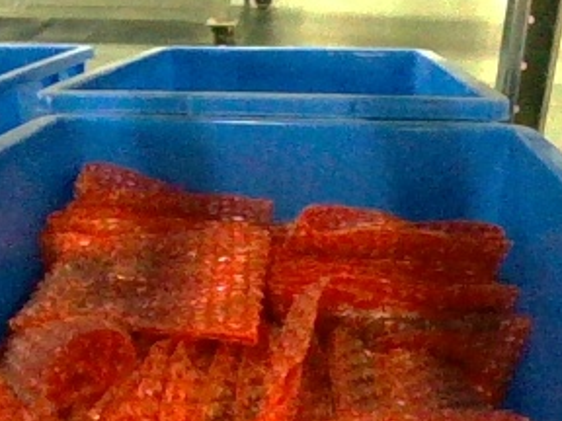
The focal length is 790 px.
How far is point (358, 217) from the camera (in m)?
0.49
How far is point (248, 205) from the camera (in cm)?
54.0
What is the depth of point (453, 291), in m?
0.47
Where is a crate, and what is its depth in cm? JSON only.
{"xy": [383, 69], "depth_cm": 98.3}
